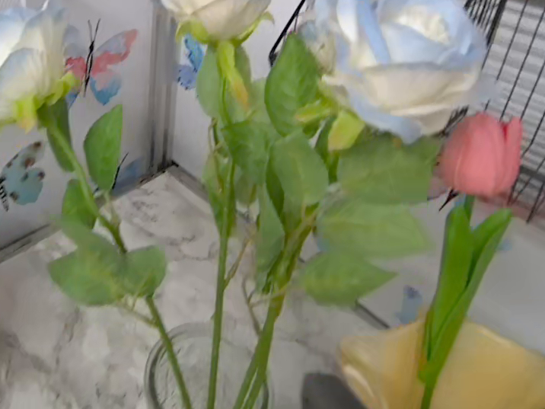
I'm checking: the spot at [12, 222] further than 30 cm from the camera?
yes
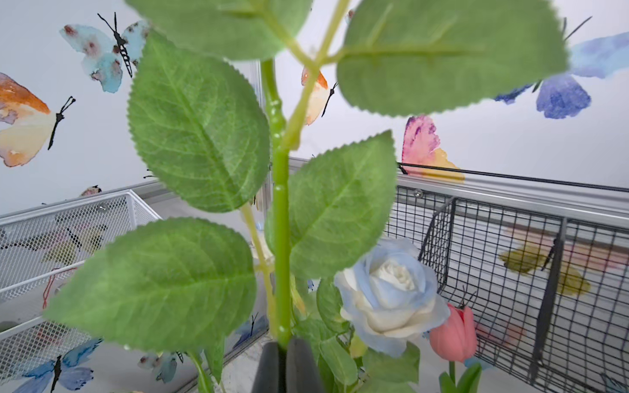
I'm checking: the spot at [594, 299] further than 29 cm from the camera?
yes
